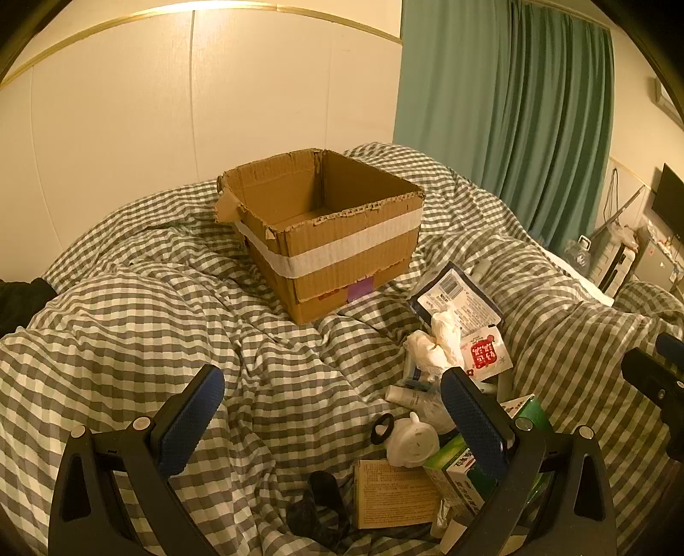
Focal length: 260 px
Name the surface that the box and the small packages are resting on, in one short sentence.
They are resting on a bed covered with rumpled checked fabric.
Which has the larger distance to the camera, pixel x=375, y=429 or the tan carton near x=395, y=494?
Pixel x=375, y=429, by depth.
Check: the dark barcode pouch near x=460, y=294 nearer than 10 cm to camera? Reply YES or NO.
NO.
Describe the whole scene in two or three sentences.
An open, empty-looking cardboard box sits on rumpled checked bedding, with a pile of small packages and other items in front of it and to the right. Two dark gripper fingers reach in from the bottom of the view. Behind the bed are a pale panelled wall and a green-blue curtain, with a dark screen at the right edge.
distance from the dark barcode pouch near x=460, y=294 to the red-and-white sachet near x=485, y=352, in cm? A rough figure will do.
Approximately 9 cm.
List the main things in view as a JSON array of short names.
["open cardboard box", "checked bedding", "pouch with a barcode", "red-and-white sachet", "crumpled white tissue or plastic", "white rounded item", "small tan box", "green box", "black item", "green-blue curtain", "pale panelled wall", "dark screen", "gripper fingers"]
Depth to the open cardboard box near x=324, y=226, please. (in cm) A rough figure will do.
That's 28 cm.
